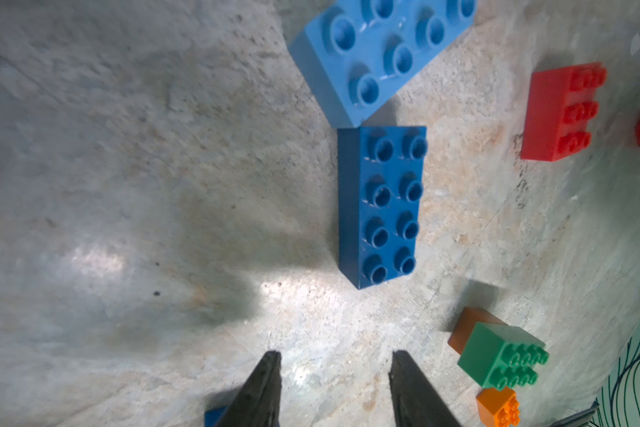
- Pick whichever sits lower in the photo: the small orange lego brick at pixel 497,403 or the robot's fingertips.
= The small orange lego brick at pixel 497,403
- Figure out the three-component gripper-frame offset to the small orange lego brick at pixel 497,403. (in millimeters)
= right by 157, then down by 163, then forward by 72
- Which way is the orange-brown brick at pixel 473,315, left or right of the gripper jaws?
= right
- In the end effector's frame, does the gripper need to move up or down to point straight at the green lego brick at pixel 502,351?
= down
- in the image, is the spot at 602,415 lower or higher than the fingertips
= Lower
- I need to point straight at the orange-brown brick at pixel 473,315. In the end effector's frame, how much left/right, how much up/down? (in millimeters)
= right by 102, then down by 50
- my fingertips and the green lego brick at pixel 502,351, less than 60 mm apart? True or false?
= False
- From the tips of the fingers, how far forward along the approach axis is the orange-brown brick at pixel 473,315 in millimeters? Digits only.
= 68
